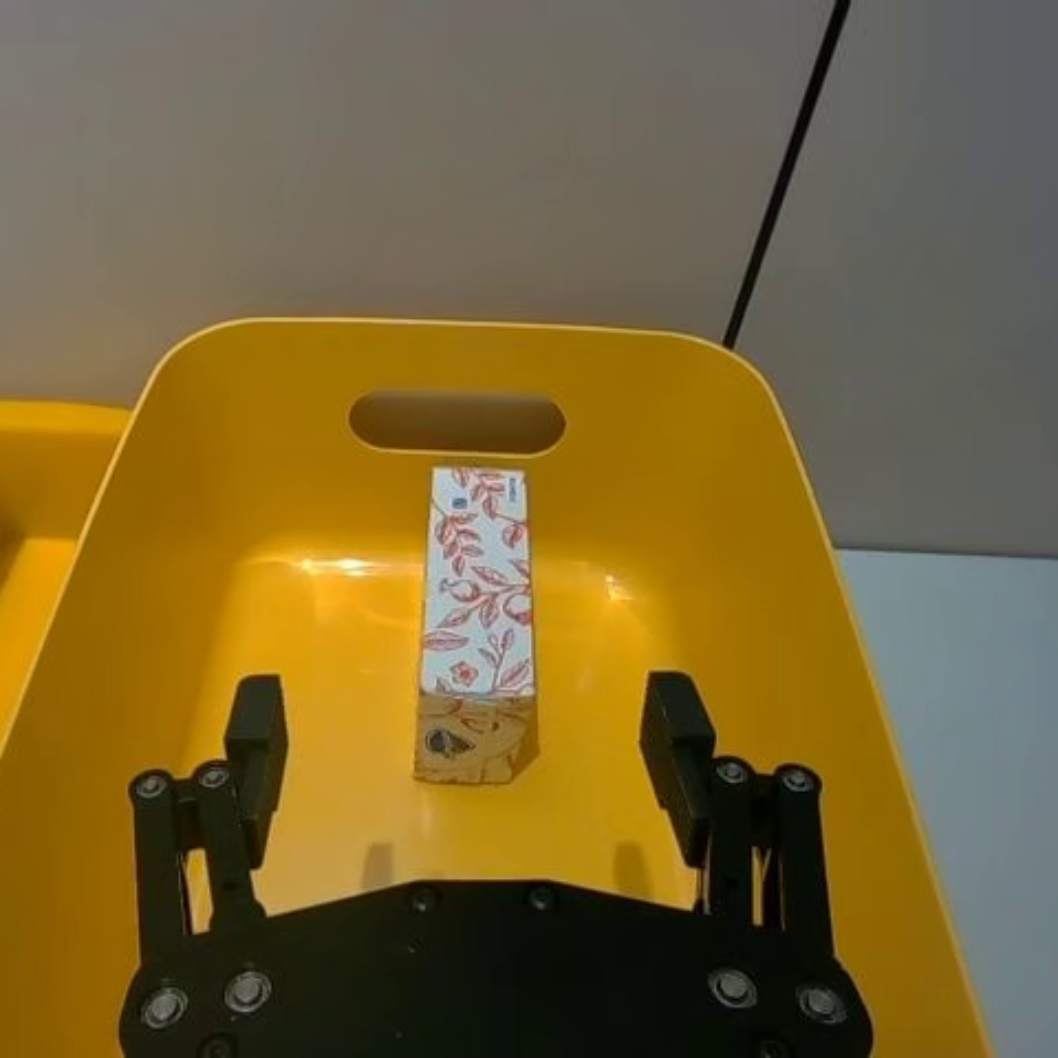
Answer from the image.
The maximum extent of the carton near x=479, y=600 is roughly 113 millimeters.
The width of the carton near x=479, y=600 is 35 millimeters.
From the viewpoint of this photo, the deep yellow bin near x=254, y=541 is 369 millimeters away.
